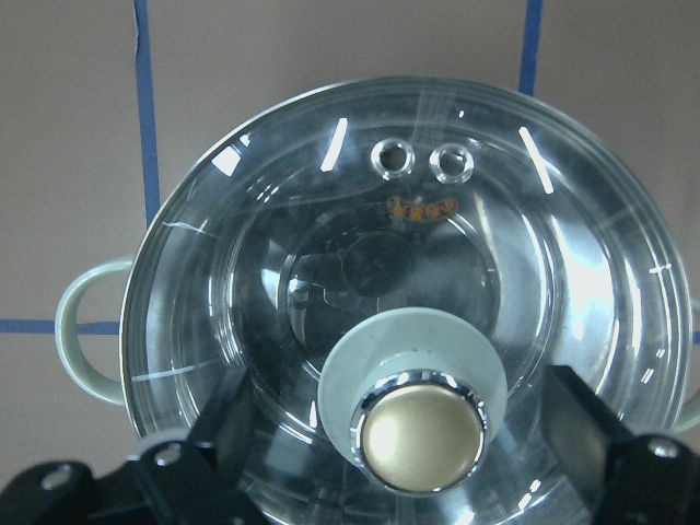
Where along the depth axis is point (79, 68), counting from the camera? roughly 311 millimetres
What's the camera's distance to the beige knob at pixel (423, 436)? roughly 155 millimetres
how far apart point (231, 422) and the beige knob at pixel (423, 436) roughly 61 millimetres
